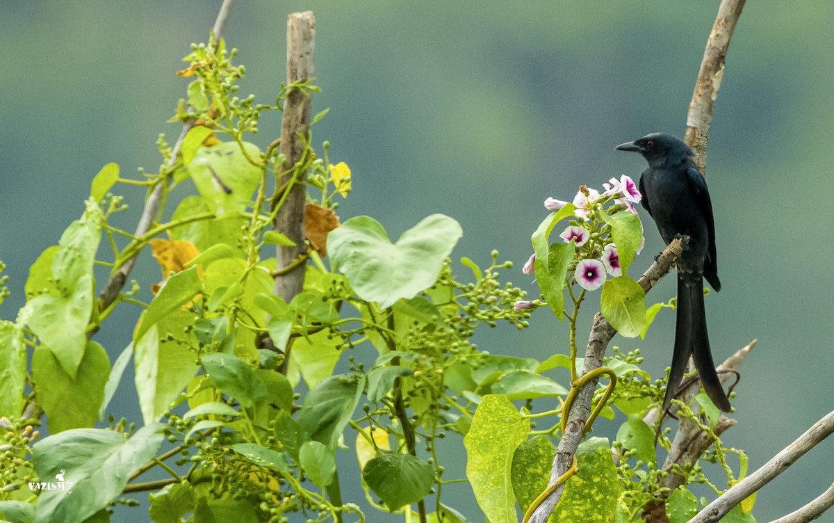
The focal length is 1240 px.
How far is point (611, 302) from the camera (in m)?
0.923
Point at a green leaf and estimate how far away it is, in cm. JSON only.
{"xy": [392, 259], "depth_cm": 103.6}
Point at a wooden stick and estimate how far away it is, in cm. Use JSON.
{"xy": [295, 154], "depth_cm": 118.8}
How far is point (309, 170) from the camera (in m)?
1.197
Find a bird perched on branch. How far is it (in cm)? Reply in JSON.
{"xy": [697, 255], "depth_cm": 119.0}
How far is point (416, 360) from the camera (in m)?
1.072
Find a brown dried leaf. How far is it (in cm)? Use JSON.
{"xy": [320, 226], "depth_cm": 118.6}
